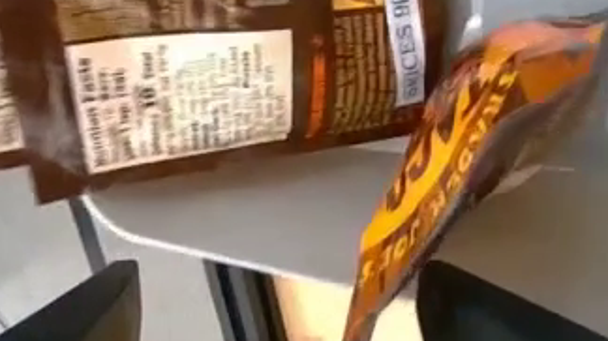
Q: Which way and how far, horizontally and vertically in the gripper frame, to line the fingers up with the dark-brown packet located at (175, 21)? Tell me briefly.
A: Shift 2.6 cm to the left and 3.9 cm up.
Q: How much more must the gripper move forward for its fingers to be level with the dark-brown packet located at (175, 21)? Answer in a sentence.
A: In the pointing direction, the distance still to close between the jaws and the dark-brown packet located at (175, 21) is 6.7 cm.
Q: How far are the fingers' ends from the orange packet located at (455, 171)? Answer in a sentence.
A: Measured at the fingertips, my distance to the orange packet located at (455, 171) is 3.5 cm.
